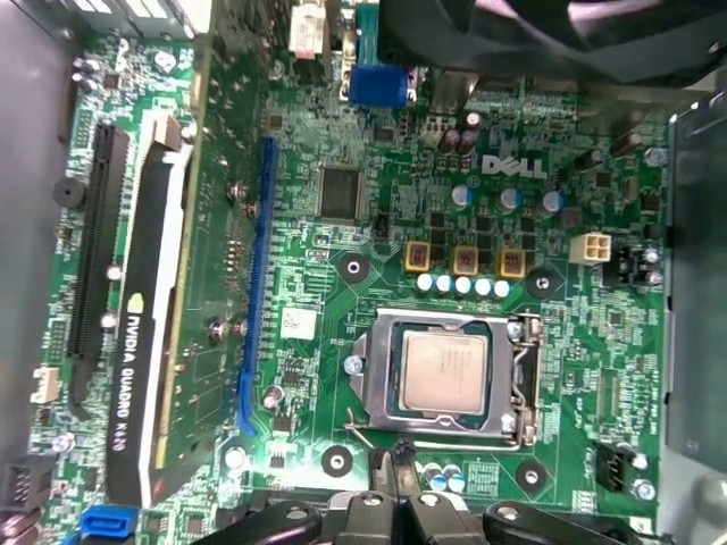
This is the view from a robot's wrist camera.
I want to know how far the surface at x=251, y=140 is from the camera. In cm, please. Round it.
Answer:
15 centimeters
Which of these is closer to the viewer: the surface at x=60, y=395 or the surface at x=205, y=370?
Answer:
The surface at x=205, y=370
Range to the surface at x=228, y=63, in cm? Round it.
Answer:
12 centimeters
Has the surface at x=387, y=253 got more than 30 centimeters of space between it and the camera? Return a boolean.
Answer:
False
